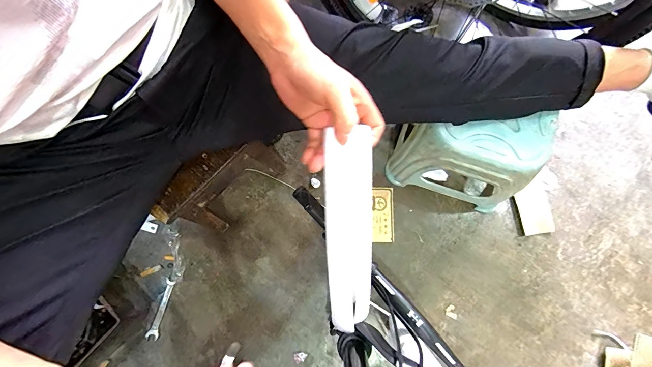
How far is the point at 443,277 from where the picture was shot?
71.1 centimetres

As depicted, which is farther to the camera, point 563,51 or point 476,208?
point 476,208

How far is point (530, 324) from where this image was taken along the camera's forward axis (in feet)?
2.267

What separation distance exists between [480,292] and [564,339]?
0.659 feet

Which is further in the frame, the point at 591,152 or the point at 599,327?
the point at 591,152

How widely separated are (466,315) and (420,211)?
250 millimetres

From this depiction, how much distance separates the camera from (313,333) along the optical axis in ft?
2.282

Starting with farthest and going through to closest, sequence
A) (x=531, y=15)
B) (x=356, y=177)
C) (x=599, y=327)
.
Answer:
(x=531, y=15), (x=599, y=327), (x=356, y=177)

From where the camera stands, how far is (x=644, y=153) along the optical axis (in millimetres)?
782

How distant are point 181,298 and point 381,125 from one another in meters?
0.633

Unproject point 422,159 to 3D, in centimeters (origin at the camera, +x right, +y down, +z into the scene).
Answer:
(19.0, -4.6, 60.9)

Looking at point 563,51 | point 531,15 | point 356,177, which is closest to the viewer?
point 356,177

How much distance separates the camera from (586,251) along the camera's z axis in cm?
72.5

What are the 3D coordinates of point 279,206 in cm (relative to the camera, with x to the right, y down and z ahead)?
(-11.2, 5.5, 75.6)

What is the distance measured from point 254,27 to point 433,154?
391 millimetres

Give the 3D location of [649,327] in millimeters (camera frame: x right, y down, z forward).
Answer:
(714, 318, 685)

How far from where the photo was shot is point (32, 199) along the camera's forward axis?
0.332 m

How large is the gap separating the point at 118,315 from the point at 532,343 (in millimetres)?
876

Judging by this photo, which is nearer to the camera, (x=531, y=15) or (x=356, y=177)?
(x=356, y=177)

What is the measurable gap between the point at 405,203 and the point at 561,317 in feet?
1.382

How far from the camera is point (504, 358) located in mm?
677

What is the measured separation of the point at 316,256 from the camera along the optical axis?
0.733 meters

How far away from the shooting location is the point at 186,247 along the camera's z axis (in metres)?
0.739
